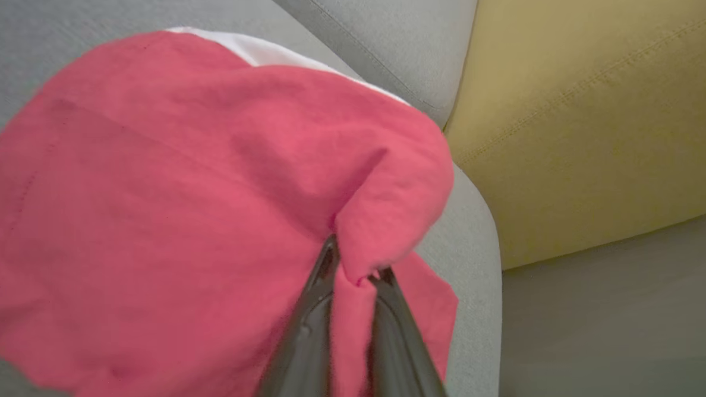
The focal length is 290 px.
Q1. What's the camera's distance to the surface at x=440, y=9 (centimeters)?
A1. It's 68.0 cm away.

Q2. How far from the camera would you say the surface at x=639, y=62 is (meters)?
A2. Approximately 0.330 m.

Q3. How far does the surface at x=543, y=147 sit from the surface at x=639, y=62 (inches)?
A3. 5.2 in or so.

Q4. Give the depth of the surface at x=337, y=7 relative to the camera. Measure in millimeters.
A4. Somewhere near 444 mm.

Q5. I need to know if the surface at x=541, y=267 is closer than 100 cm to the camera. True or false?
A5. True

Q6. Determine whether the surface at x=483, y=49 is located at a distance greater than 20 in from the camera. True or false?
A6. True

